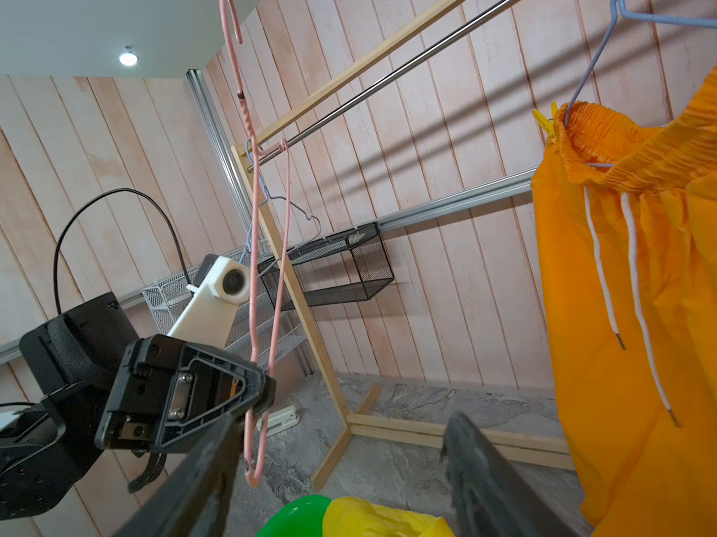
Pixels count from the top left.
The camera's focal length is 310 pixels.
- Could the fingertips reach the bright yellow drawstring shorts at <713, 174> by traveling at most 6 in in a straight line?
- nope
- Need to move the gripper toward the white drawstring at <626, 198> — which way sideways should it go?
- right
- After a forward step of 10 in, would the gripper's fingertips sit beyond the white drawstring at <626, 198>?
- yep
